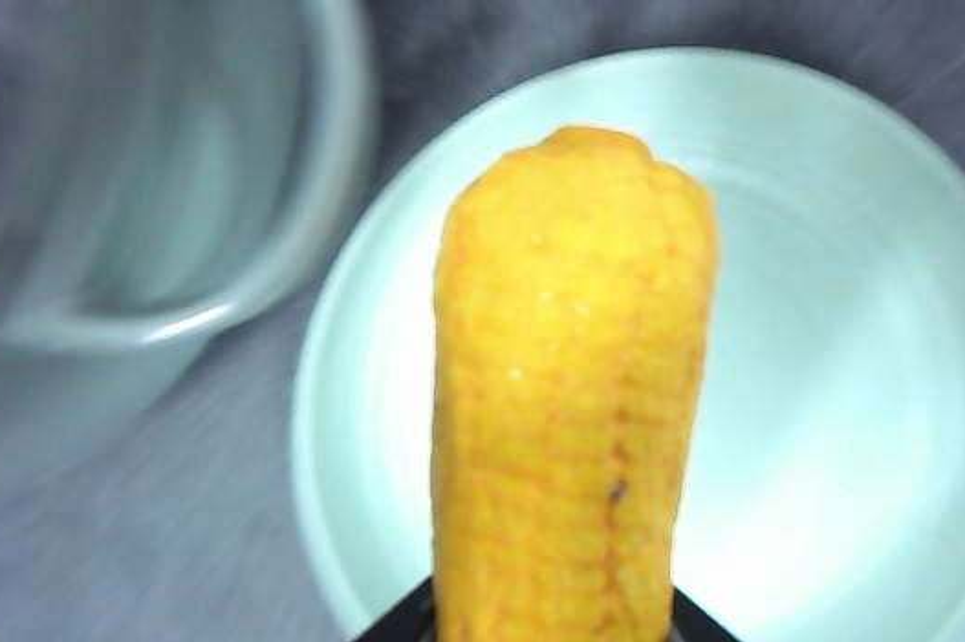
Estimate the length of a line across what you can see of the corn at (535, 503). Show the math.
True size ≈ 3.0 cm
Opposite edges: (434, 501), (677, 506)
Size in pixels = sqrt((677 - 434)^2 + (506 - 501)^2) = 243 px
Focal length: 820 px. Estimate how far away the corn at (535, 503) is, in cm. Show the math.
Depth = focal length * true size / size in pixels = 820 * 3.0 / 243 = 10.1 cm
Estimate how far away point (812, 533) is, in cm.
24.6
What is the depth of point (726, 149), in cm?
21.5
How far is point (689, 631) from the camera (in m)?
0.109
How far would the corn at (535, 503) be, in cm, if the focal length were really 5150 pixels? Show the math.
Depth = focal length * true size / size in pixels = 5150 * 3.0 / 243 = 63.6 cm
